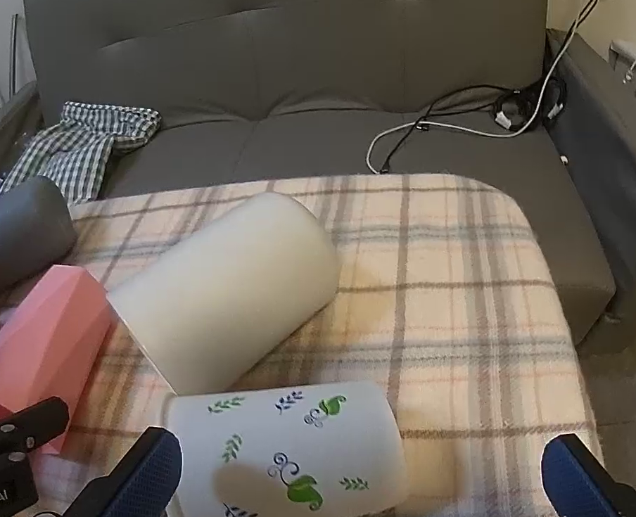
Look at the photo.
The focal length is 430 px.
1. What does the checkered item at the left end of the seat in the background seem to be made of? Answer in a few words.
Woven fabric
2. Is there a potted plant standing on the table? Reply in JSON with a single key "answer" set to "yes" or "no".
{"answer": "no"}
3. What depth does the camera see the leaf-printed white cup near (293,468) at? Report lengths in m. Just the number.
0.124
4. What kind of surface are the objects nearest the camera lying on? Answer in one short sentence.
They are lying on a surface covered with a cream plaid cloth.
